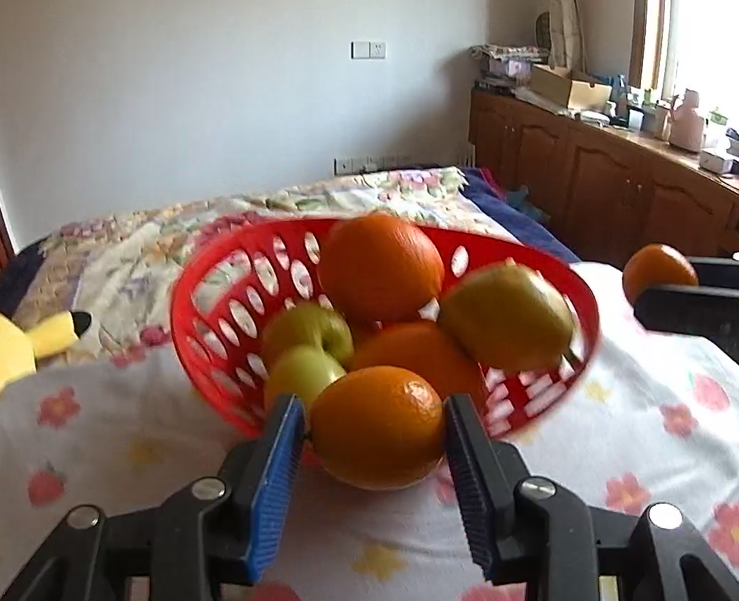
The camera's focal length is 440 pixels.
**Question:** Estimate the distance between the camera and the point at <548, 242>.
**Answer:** Estimated at 111.4 centimeters.

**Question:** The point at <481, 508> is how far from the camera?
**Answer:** That's 7.9 centimeters.

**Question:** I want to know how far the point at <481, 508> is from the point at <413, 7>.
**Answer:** Close to 222.1 centimeters.

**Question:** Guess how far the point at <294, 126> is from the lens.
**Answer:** That's 192.6 centimeters.

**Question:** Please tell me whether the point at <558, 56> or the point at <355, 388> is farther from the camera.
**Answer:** The point at <558, 56> is farther.

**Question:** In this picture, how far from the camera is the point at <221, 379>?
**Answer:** I'd estimate 23.3 centimeters.

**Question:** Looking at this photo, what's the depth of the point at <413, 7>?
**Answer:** About 174.6 centimeters from the camera.

